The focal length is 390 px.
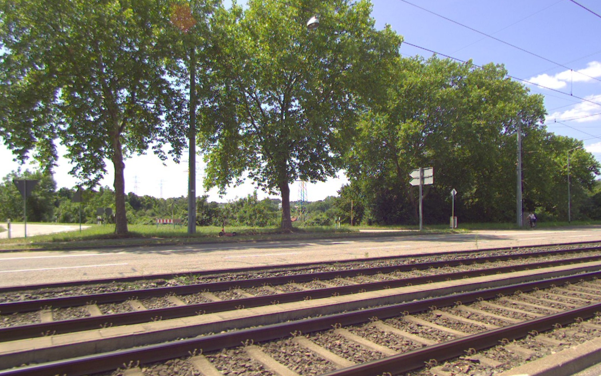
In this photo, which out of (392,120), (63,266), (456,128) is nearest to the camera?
(63,266)

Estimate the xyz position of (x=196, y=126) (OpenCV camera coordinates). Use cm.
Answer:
(-693, -393, 2604)

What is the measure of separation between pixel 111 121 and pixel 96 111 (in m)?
2.19

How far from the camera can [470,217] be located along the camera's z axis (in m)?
48.9

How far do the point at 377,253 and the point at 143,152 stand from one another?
20.6 meters

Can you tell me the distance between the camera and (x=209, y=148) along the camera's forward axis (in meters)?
27.6

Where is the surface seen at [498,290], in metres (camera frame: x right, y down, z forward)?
(3.81, 1.89, 7.81)

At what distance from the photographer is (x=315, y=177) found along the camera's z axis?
83.1ft

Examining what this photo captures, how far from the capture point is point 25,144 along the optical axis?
16750mm

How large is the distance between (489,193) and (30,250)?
4433cm

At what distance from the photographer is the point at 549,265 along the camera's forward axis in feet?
34.7

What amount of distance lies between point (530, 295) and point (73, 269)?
996cm

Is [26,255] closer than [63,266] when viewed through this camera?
No

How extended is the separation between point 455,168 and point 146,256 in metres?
39.4

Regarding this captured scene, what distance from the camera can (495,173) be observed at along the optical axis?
49.9 meters

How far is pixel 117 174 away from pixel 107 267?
42.5 feet

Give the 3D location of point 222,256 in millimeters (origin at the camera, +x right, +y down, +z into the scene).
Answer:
(-2450, 2063, 12149)

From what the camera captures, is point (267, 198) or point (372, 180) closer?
point (372, 180)

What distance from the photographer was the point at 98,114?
20187 millimetres

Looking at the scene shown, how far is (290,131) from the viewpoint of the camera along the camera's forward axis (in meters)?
22.3

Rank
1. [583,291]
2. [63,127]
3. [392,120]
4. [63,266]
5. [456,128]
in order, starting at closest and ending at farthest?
[583,291] < [63,266] < [63,127] < [456,128] < [392,120]

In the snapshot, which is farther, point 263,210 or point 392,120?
point 263,210

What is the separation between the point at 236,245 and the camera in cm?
1640
